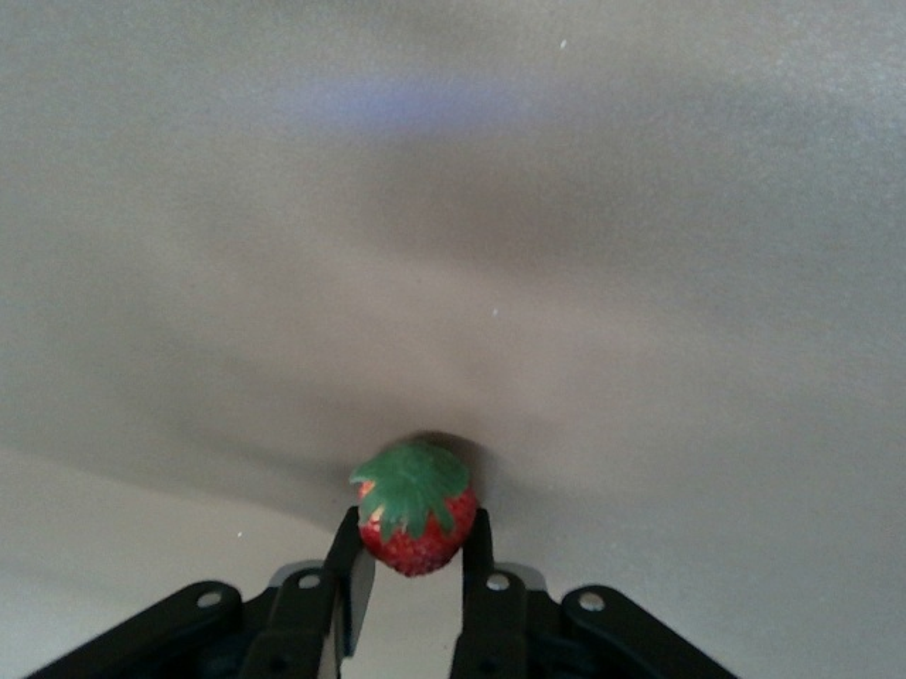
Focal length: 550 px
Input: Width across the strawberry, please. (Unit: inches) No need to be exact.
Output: 1 inch
